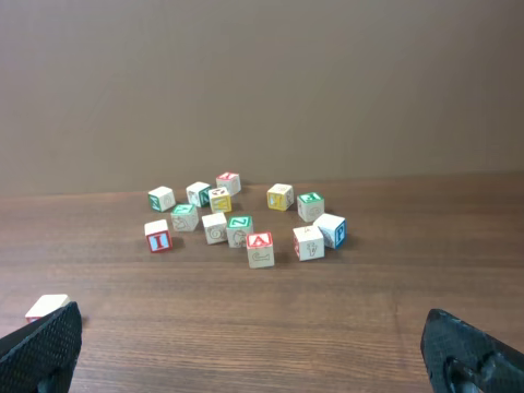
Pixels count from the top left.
Prompt: Would the gripper's fingertips need to travel more than 200 millimeters in a straight line to reach the green-faced cube @ <239, 227>?
(1) No (2) Yes
Response: 2

Prompt: Does a leftward translation of the gripper move it away from the plain whitish cube @ <215, 219>?
(1) No (2) Yes
Response: 1

Prompt: If the stray cube @ <259, 240> had to go to where the plain whitish cube @ <215, 219> is, what would the move be in the camera's left/right, up/down and forward/back directions?
(1) left by 58 millimeters, down by 21 millimeters, forward by 59 millimeters (2) right by 58 millimeters, down by 21 millimeters, forward by 59 millimeters (3) left by 58 millimeters, up by 21 millimeters, forward by 59 millimeters (4) right by 58 millimeters, up by 21 millimeters, forward by 59 millimeters
Response: 3

